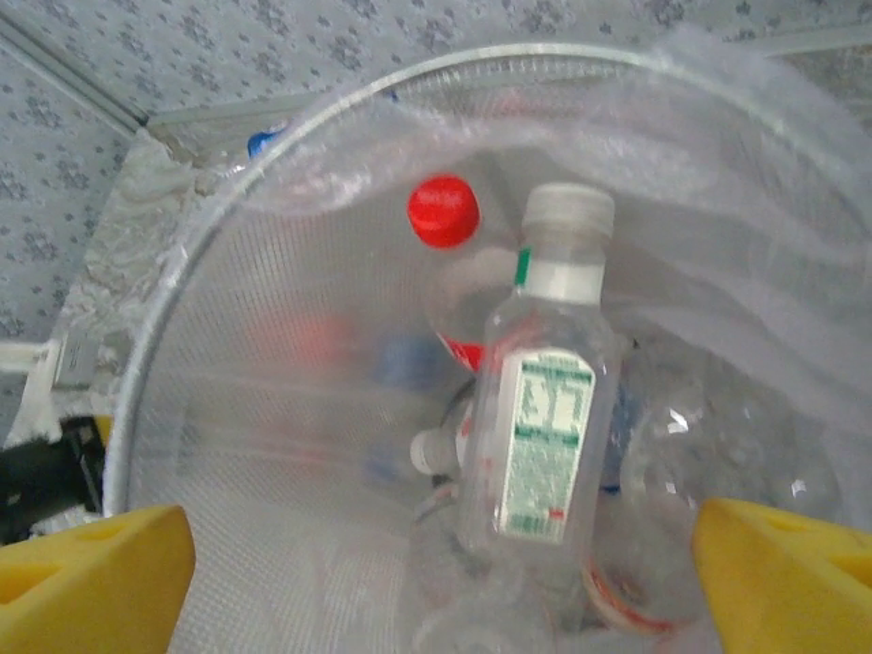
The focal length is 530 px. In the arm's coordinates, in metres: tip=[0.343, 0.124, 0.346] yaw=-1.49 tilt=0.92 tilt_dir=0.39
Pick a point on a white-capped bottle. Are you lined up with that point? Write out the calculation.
White-capped bottle: pixel (545, 410)
Where the gripper would land if lowered straight down: (578, 544)
Gap right in the image ≈ -0.003 m
Gap up in the image ≈ 0.050 m
Image right, in the arm's axes = (cos(yaw), sin(yaw)) = (cos(-1.49), sin(-1.49)) = (0.081, -0.997)
Image up, in the arm's axes = (-sin(yaw), cos(yaw)) = (0.997, 0.081)
Move = gap right × image right + gap up × image up = -0.003 × (0.081, -0.997) + 0.050 × (0.997, 0.081) = (0.050, 0.007) m
Target = tip + move = (0.343, 0.124) + (0.050, 0.007) = (0.393, 0.131) m
Distance to move = √(0.050² + 0.007²) = 0.050 m
Lined up (within 0.02 m)? 0.050 ≥ 0.02, so no
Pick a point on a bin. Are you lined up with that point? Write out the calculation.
Bin: pixel (206, 260)
Where the gripper would land if lowered straight down: (578, 544)
Gap right in the image ≈ -0.132 m
Gap up in the image ≈ 0.117 m
Image right, in the arm's axes = (cos(yaw), sin(yaw)) = (cos(-1.49), sin(-1.49)) = (0.081, -0.997)
Image up, in the arm's axes = (-sin(yaw), cos(yaw)) = (0.997, 0.081)
Move = gap right × image right + gap up × image up = -0.132 × (0.081, -0.997) + 0.117 × (0.997, 0.081) = (0.106, 0.141) m
Target = tip + move = (0.343, 0.124) + (0.106, 0.141) = (0.449, 0.265) m
Distance to move = √(0.106² + 0.141²) = 0.176 m
Lined up (within 0.02 m)? 0.176 ≥ 0.02, so no
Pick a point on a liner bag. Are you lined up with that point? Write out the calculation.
Liner bag: pixel (763, 205)
Where the gripper would land if lowered straight down: (578, 544)
Gap right in the image ≈ 0.077 m
Gap up in the image ≈ 0.085 m
Image right, in the arm's axes = (cos(yaw), sin(yaw)) = (cos(-1.49), sin(-1.49)) = (0.081, -0.997)
Image up, in the arm's axes = (-sin(yaw), cos(yaw)) = (0.997, 0.081)
Move = gap right × image right + gap up × image up = 0.077 × (0.081, -0.997) + 0.085 × (0.997, 0.081) = (0.091, -0.070) m
Target = tip + move = (0.343, 0.124) + (0.091, -0.070) = (0.434, 0.054) m
Distance to move = √(0.091² + (-0.070)²) = 0.115 m
Lined up (within 0.02 m)? 0.115 ≥ 0.02, so no
